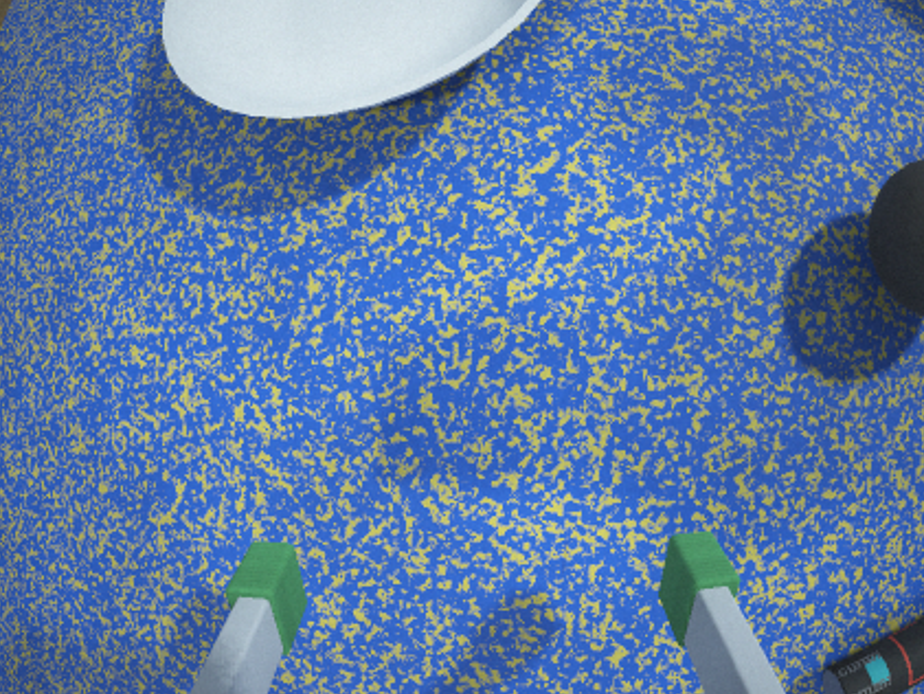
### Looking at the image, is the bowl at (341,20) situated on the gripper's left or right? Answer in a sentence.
In this image, the bowl sits on the gripper's left.

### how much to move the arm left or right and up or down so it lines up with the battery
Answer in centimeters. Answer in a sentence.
Centering the claw on the battery means moving it 12.2cm right and 3.7cm down.

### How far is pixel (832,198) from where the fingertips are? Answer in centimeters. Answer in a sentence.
Pixel (832,198) is located 13.9cm from the end effector's fingertips.

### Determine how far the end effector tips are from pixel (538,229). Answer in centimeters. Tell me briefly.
Straight-line range from the fingertips to pixel (538,229): 8.8cm.

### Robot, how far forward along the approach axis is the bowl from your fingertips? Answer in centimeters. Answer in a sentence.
The approach-axis offset between the TCP and the bowl is 9.4cm.

